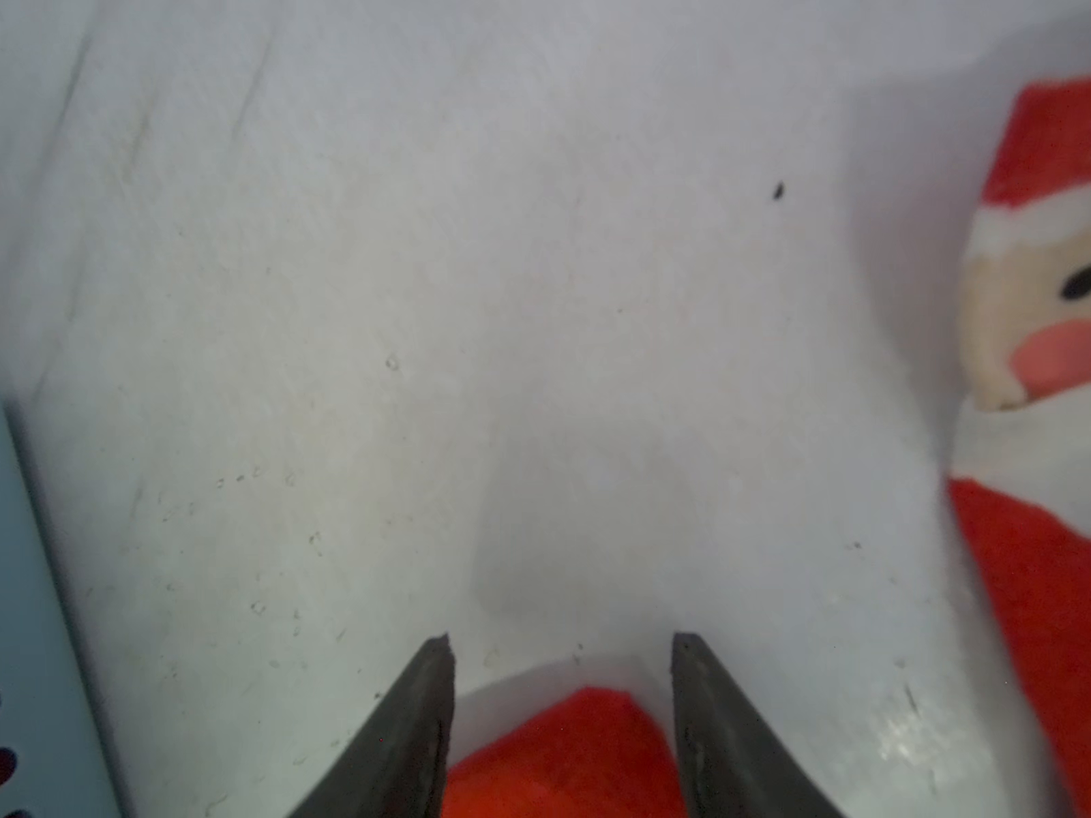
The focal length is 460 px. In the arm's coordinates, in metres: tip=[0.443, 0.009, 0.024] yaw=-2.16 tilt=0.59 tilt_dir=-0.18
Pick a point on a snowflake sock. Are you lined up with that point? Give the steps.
Snowflake sock: at (1085, 458)
Going straight down, the gripper lands at: (568, 645)
Gap right in the image: about 0.090 m
Gap up in the image: about 0.041 m
Image right, in the arm's axes = (cos(yaw), sin(yaw)) = (cos(-2.16), sin(-2.16)) = (-0.556, -0.831)
Image up, in the arm's axes = (-sin(yaw), cos(yaw)) = (0.831, -0.556)
Move = gap right * image right + gap up * image up = 0.090 * (-0.556, -0.831) + 0.041 * (0.831, -0.556) = (-0.016, -0.098) m
New position = tip + move = (0.443, 0.009) + (-0.016, -0.098) = (0.427, -0.089) m
Distance to move = sqrt((-0.016)^2 + (-0.098)^2) = 0.099 m
Lined up (within 0.02 m)? 0.099 >= 0.02, so no
